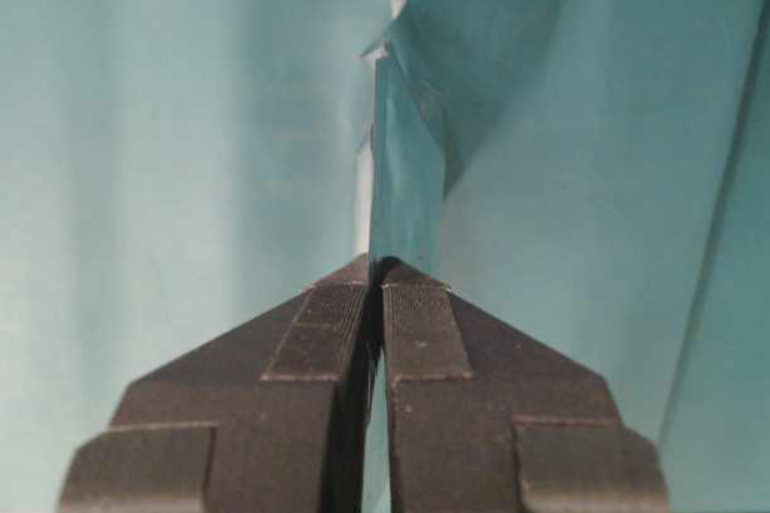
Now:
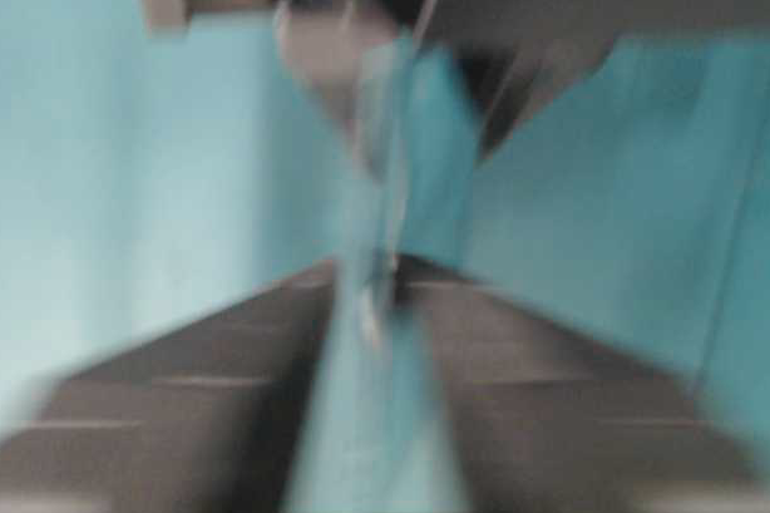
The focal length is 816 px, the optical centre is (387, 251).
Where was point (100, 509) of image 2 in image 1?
on the gripper
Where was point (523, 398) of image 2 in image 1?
on the gripper
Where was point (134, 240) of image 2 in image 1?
out of view
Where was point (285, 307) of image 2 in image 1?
on the gripper
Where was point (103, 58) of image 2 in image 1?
out of view
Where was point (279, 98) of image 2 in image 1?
out of view
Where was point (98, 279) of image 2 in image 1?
[80, 44]
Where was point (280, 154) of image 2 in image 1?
out of view
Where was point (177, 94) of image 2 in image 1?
out of view
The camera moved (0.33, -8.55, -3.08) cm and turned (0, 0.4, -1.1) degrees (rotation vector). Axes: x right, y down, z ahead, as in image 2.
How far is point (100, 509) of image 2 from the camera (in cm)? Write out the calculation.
Match in image 1: it moves with the camera, so can't triangulate
Estimated depth: about 7.8 cm
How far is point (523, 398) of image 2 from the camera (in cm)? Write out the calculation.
Match in image 1: it moves with the camera, so can't triangulate
Estimated depth: about 8.7 cm
